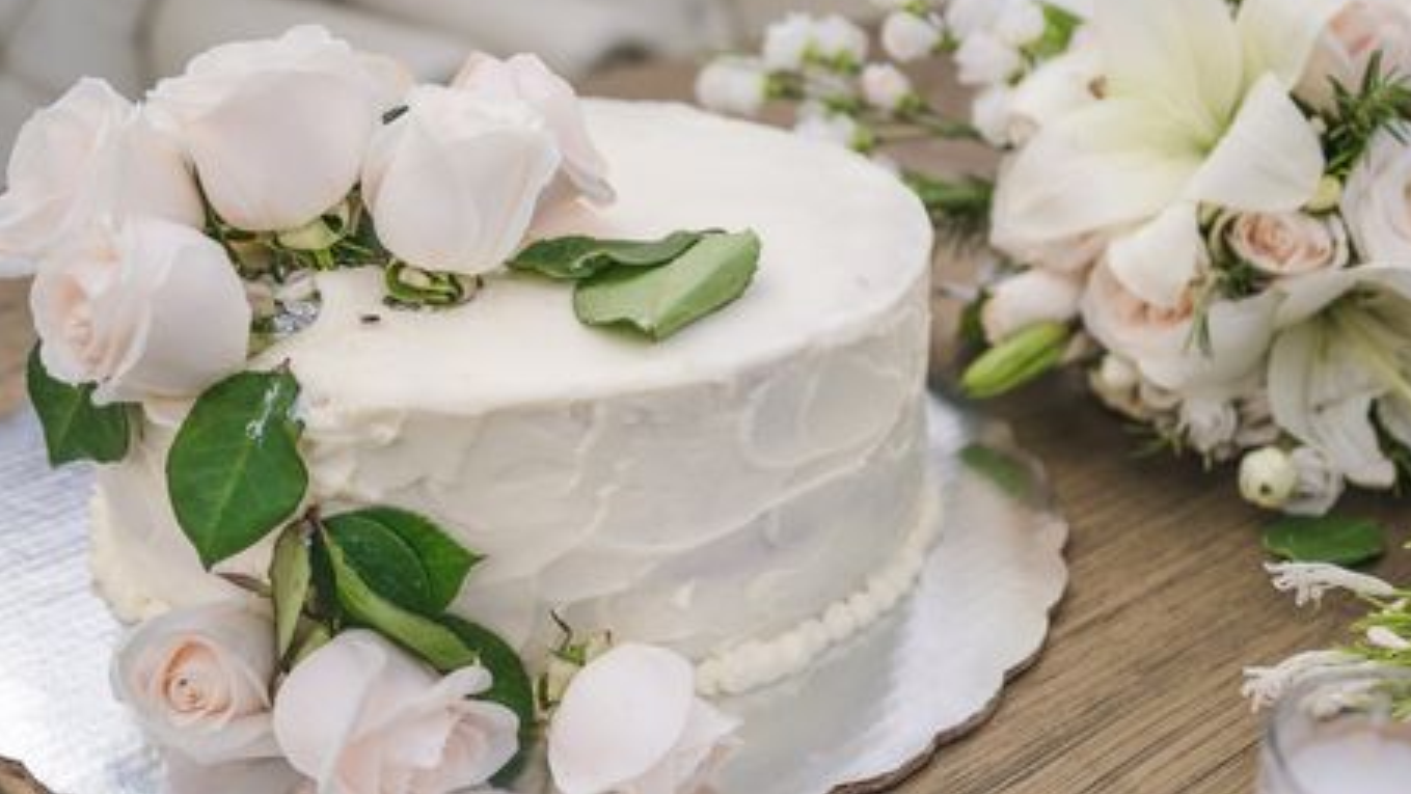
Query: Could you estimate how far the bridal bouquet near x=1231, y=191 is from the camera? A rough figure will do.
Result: 78 cm
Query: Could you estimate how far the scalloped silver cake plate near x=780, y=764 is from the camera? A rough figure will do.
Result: 71 cm
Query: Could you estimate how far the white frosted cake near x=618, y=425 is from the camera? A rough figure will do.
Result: 69 cm
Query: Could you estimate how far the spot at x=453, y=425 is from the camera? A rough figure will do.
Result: 67 cm
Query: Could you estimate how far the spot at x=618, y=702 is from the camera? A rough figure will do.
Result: 67 cm
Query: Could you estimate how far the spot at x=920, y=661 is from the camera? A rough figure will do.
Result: 76 cm
